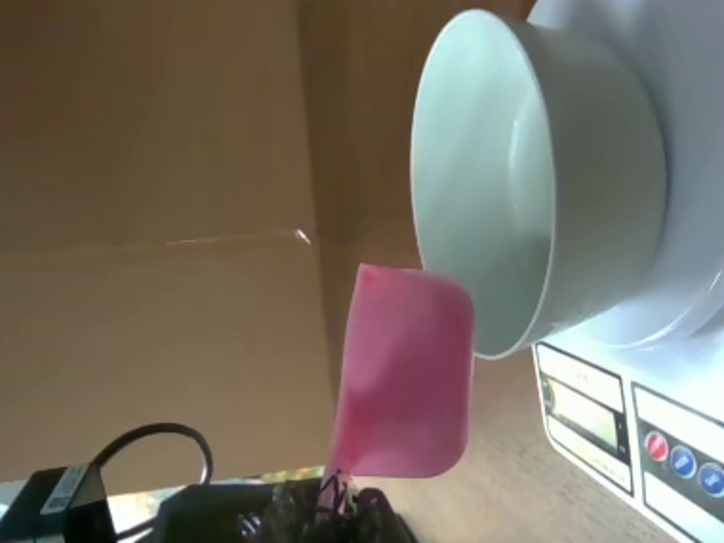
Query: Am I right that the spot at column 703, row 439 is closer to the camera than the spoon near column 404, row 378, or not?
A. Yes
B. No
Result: B
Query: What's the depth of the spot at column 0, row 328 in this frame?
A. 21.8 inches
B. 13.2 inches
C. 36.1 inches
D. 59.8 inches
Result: C
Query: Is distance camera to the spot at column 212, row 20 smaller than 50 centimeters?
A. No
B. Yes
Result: A
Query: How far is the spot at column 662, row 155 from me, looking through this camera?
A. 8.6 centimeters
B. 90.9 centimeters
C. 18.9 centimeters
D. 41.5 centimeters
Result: C
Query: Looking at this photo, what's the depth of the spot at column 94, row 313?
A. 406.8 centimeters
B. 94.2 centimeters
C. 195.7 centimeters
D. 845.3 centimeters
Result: B
